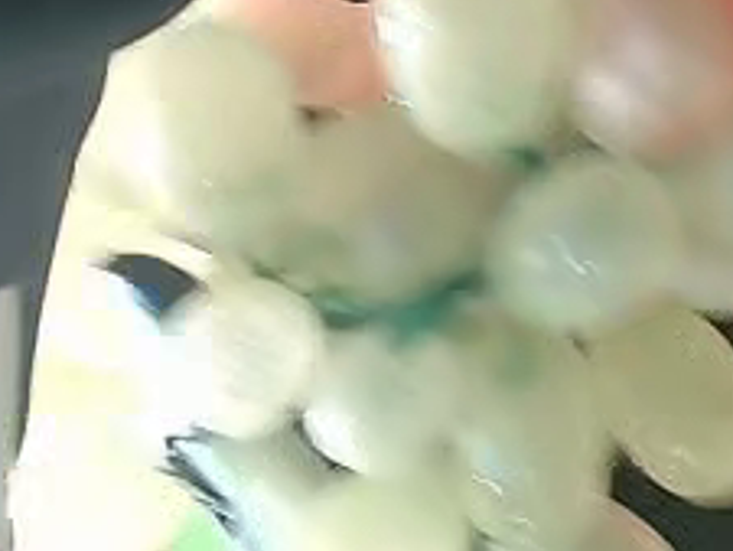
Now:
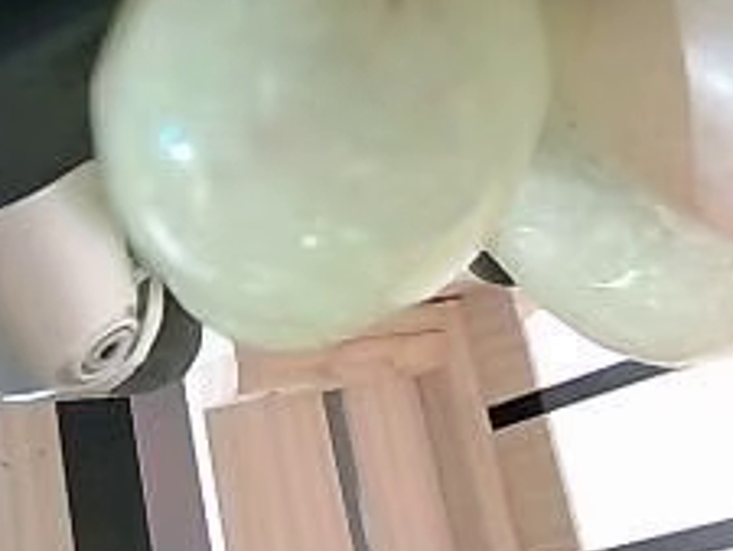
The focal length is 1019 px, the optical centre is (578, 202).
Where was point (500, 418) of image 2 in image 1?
hidden
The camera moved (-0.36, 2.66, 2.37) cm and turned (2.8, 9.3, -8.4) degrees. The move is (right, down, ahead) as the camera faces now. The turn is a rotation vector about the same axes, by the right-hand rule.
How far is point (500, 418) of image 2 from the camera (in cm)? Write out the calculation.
Same point in image 1: hidden, so can't triangulate
Depth by eye ≈ 48.4 cm
